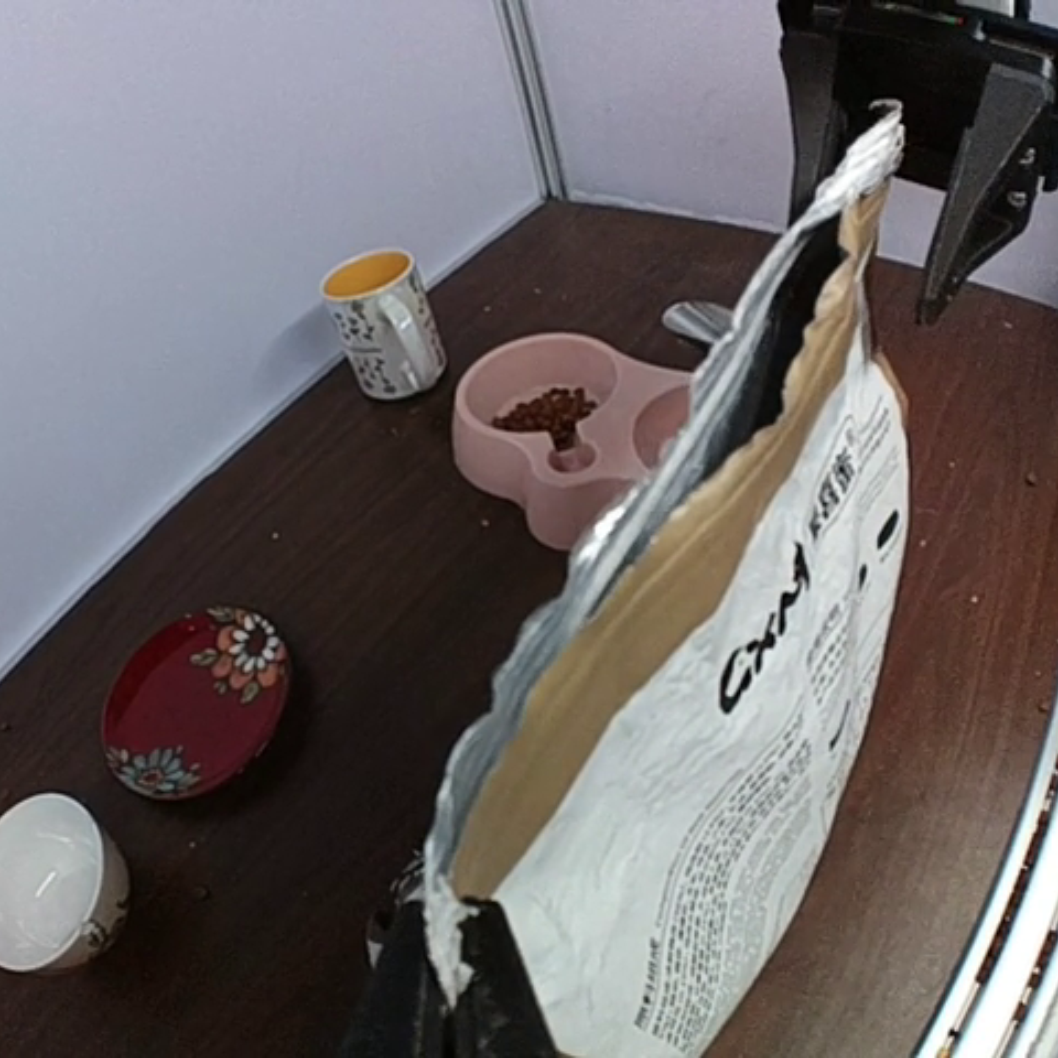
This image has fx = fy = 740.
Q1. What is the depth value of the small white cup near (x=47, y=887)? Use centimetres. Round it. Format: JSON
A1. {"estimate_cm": 41}

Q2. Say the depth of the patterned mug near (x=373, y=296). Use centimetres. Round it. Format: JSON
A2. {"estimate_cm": 59}

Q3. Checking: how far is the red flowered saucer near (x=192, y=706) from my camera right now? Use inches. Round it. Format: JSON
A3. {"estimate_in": 20}

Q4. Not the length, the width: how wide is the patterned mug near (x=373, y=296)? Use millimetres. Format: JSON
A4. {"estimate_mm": 82}

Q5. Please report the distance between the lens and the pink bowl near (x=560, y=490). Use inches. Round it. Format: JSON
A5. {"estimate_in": 19}

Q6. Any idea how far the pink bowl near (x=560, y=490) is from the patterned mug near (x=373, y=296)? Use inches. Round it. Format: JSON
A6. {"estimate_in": 10}

